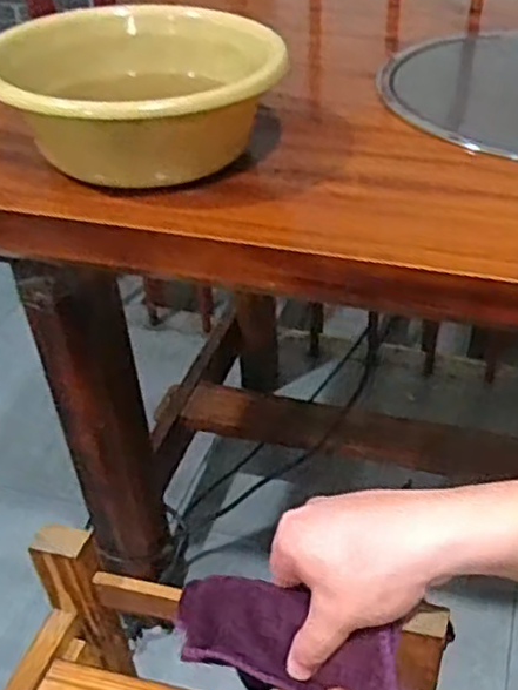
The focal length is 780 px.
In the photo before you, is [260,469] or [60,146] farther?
[260,469]

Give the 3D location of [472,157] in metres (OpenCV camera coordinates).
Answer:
(0.208, -0.179, 0.766)

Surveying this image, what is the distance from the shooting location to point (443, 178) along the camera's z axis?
72.6cm

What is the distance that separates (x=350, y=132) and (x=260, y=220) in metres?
0.212

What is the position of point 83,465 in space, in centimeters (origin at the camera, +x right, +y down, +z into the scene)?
(-22.0, 15.6, 101.2)

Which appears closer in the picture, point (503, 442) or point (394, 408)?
point (503, 442)

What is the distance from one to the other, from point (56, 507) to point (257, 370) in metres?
0.586

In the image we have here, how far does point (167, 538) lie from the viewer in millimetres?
1241

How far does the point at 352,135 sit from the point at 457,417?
1044mm

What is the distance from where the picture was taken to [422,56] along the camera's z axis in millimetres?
1013

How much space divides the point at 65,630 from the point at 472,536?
282mm

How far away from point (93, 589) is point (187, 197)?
352mm

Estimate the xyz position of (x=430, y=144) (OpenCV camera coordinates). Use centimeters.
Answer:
(17.1, -19.5, 79.0)

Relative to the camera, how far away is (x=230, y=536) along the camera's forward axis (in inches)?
54.22

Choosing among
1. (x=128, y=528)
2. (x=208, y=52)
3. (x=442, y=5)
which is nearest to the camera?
(x=208, y=52)

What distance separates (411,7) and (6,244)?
79.6 centimetres

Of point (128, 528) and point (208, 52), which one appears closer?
point (208, 52)

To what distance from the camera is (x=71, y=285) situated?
86.1cm

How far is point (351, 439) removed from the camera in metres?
1.290

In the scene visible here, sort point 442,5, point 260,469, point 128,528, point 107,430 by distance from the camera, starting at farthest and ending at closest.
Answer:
point 260,469, point 442,5, point 128,528, point 107,430

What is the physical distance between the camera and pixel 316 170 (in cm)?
74.5

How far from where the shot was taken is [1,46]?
77.5 cm

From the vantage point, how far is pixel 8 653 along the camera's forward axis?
4.187 feet
